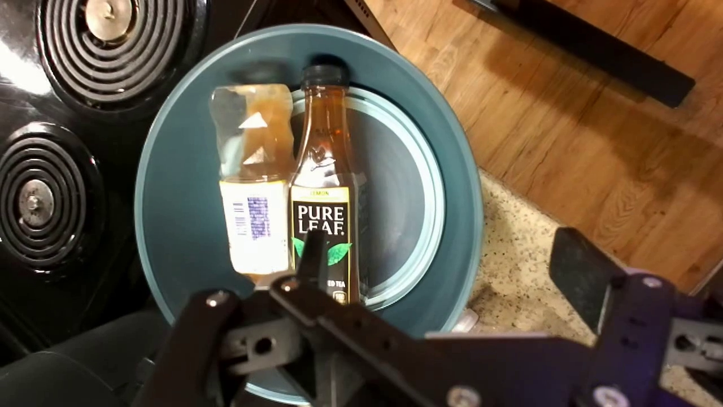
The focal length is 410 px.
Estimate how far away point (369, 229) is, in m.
0.395
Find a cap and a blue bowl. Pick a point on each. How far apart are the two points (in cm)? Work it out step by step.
Cap: pixel (322, 75), depth ≈ 33.9 cm
Blue bowl: pixel (264, 57), depth ≈ 34.3 cm
Offset in the image plane ≈ 5.1 cm
Depth offset = 34.3 − 33.9 = 0.4 cm
Distance = √(offset in the image plane² + depth offset²) = √(5.1² + 0.4²) = 5.1 cm
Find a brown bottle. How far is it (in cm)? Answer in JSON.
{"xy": [327, 195], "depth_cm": 34.0}
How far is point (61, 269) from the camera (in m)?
0.501
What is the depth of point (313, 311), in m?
0.102
